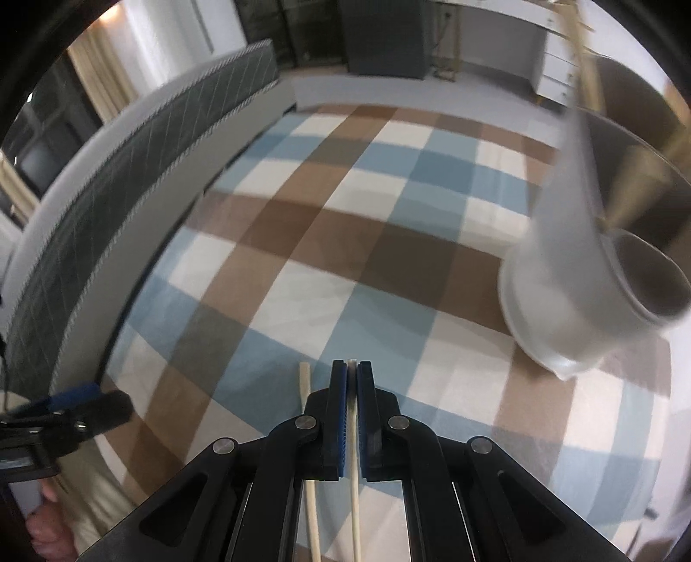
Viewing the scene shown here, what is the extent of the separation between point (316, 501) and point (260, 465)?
113mm

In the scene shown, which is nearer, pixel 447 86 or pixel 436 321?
pixel 436 321

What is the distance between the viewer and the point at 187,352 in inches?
7.47

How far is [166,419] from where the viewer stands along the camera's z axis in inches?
6.51

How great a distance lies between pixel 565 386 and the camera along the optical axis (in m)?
0.14

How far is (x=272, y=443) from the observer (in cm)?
6.6

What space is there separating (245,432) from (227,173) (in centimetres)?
30.4

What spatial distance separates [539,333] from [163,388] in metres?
0.28

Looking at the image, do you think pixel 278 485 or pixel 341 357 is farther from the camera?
pixel 341 357

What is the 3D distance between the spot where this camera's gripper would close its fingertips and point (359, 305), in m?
0.07

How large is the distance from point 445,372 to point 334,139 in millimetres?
292

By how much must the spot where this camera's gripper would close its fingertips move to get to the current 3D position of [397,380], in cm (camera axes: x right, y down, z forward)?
(2.8, 1.4, 3.4)

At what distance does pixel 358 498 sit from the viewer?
0.432 ft

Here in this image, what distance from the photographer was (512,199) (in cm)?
21.8

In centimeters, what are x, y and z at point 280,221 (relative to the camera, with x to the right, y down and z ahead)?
(-6.8, -7.4, 23.6)

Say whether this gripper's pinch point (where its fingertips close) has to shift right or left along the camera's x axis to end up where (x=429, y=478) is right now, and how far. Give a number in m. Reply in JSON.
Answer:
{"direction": "right", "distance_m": 0.018}

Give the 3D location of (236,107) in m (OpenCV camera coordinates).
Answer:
(-0.382, -0.635, 0.648)

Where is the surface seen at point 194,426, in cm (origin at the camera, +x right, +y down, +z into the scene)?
(-12.1, 9.6, 16.2)

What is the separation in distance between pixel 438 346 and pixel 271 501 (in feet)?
0.47

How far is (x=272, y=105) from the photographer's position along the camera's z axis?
29.71 inches

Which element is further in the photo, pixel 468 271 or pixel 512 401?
pixel 468 271

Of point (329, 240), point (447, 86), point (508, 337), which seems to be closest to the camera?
point (508, 337)

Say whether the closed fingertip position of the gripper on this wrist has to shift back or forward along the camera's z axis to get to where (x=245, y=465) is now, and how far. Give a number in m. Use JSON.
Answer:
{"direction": "back", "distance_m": 0.068}

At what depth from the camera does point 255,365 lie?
17.9cm

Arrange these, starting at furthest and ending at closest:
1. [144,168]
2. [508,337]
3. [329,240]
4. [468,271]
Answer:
1. [144,168]
2. [329,240]
3. [468,271]
4. [508,337]

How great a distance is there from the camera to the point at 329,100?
1085 millimetres

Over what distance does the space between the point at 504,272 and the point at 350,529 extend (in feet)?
0.66
